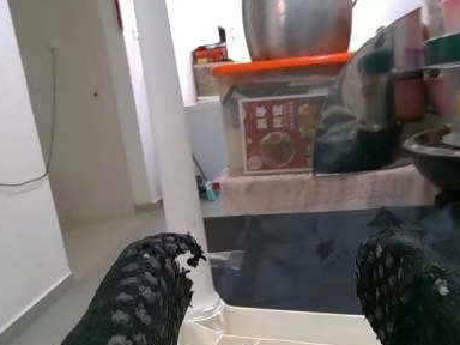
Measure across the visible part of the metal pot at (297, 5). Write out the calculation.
Actual size: about 24.6 cm
Edge pixels: (243, 10), (351, 1)
Size in the image = sqrt((351 - 243)^2 + (10 - 1)^2) = 108 px
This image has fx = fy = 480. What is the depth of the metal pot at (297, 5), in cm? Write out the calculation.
Distance from the camera = focal length * actual size / size in the image = 480 * 24.6 / 108 = 109.3 cm
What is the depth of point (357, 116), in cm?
109.2
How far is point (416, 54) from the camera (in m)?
1.071
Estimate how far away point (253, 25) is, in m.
1.133
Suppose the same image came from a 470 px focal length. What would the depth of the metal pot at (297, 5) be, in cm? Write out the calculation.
Distance from the camera = focal length * actual size / size in the image = 470 * 24.6 / 108 = 107.1 cm
